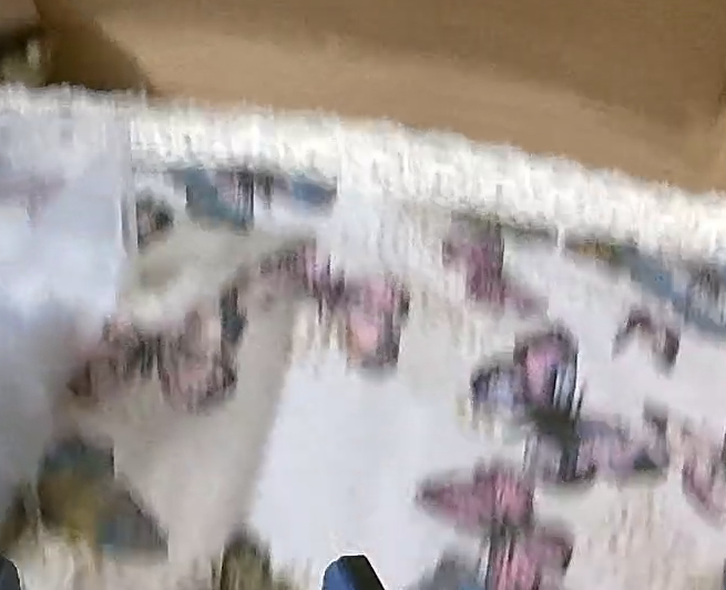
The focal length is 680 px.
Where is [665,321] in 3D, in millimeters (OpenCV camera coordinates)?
(146, 7, 305)

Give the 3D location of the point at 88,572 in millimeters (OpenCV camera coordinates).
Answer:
(-76, 79, 172)

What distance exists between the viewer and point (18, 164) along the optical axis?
0.315 metres

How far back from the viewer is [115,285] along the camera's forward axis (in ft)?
0.869

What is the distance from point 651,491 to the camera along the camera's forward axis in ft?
0.760

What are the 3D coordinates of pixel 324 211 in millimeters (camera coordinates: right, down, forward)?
(-18, -40, 327)

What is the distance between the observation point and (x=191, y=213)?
0.310 meters

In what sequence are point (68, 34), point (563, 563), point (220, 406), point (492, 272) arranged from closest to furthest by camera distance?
point (563, 563) → point (220, 406) → point (492, 272) → point (68, 34)

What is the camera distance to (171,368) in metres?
0.239

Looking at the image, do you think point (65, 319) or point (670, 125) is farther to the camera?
point (670, 125)

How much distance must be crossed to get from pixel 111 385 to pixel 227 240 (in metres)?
0.096

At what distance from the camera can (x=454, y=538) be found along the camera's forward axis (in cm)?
20.6

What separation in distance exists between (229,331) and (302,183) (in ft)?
0.355

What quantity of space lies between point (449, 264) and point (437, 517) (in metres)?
0.129

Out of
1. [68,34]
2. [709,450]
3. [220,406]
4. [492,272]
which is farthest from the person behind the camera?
[68,34]

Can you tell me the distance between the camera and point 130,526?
18.7cm

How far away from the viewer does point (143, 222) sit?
30.1cm

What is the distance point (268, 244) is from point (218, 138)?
75mm

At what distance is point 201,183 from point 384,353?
0.130 metres

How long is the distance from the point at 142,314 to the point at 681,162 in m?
0.355

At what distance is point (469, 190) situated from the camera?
34.7 centimetres

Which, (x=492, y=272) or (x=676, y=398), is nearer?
(x=676, y=398)

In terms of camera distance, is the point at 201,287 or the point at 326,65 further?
the point at 326,65
